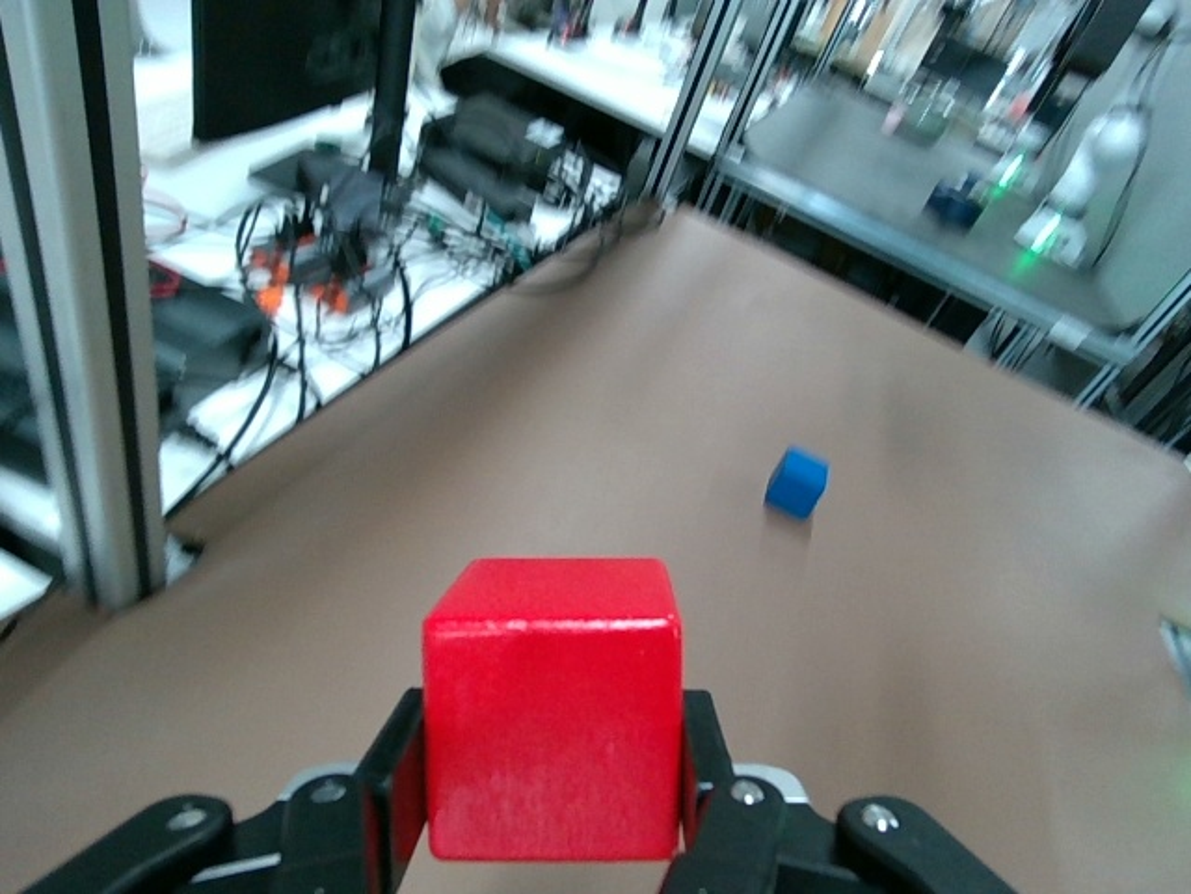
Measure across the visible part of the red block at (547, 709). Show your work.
True size ≈ 4.9 cm
Edge pixels: (425, 709), (683, 709)
Apparent size = 683 - 425 = 258 px
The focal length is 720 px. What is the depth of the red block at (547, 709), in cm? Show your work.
Distance = focal length · true size / apparent size = 720 · 4.9 / 258 = 13.7 cm
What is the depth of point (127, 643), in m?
0.45
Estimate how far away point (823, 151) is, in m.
2.42
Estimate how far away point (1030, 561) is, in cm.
90.1
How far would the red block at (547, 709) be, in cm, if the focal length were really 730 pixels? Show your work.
Distance = focal length · true size / apparent size = 730 · 4.9 / 258 = 13.9 cm
